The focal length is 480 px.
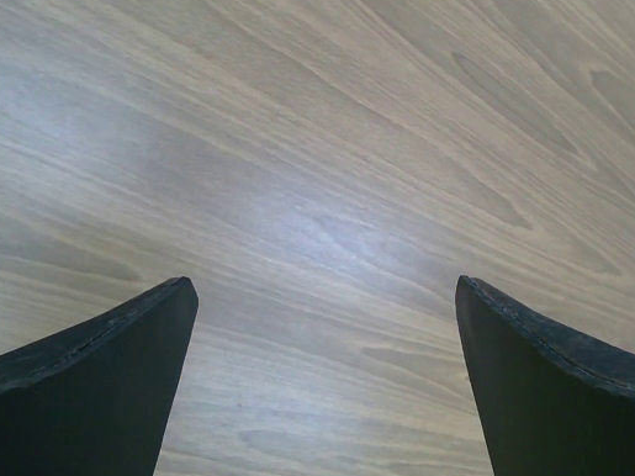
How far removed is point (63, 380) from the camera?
0.084 metres

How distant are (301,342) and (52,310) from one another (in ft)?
0.443

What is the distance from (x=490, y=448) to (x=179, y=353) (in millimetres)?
89

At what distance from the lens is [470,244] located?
13.85 inches

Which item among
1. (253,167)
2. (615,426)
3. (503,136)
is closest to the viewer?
(615,426)

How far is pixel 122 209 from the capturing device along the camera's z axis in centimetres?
25.0

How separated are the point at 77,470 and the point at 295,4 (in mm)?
266

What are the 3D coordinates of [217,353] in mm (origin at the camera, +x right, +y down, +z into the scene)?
(-56, 65, 275)

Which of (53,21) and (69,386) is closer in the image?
(69,386)

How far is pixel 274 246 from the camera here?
286mm

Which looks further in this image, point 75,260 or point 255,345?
point 255,345

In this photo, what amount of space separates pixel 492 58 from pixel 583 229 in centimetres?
17.3

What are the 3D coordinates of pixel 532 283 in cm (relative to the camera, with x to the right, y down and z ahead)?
(17.5, 3.7, 38.3)

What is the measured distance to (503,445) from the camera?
0.357 ft

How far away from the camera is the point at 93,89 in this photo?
0.240 meters

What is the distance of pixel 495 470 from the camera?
0.382 feet

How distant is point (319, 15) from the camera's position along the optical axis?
290 millimetres

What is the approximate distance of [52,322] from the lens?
23.9 cm

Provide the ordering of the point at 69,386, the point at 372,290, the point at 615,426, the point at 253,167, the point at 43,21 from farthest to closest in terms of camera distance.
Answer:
1. the point at 372,290
2. the point at 253,167
3. the point at 43,21
4. the point at 69,386
5. the point at 615,426

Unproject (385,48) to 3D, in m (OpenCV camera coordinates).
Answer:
(0.044, -0.123, 0.311)

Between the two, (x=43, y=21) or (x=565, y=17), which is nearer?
(x=43, y=21)

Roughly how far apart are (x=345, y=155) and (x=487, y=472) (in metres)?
0.274

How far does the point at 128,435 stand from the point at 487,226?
0.307 metres
